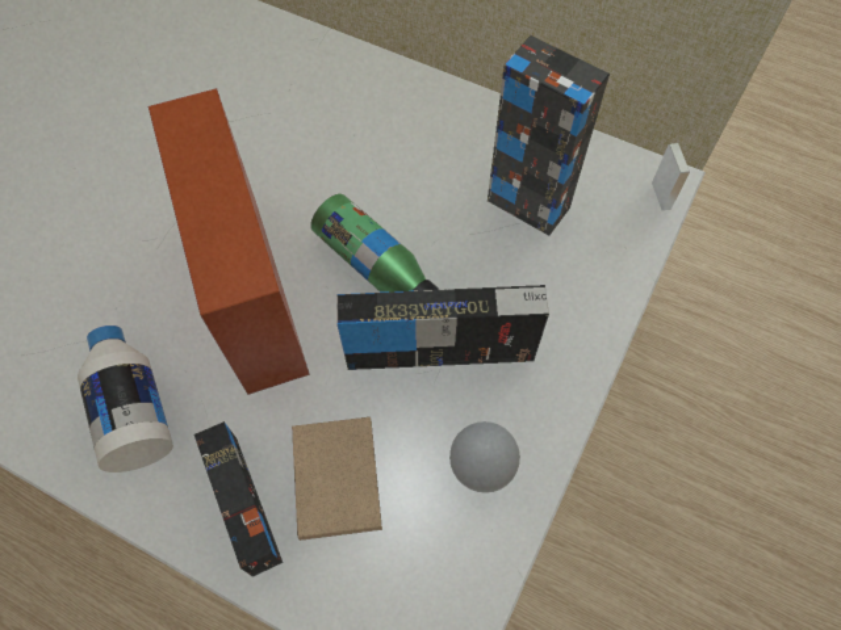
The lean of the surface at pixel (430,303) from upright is 90 deg.
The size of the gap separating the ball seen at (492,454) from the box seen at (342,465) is 0.062m.
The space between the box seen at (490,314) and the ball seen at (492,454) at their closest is 0.065m.
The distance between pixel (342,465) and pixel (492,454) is 0.127m.
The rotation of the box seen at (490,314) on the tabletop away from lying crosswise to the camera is 3 deg.
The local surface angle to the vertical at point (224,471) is 90 deg.
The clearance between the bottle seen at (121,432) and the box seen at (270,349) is 0.067m.
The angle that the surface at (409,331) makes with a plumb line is 0 deg.
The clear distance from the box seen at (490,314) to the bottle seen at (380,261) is 0.018m.
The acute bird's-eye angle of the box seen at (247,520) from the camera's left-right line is 65 deg.
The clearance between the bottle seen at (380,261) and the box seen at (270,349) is 0.042m.
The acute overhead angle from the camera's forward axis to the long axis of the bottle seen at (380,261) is 44 deg.
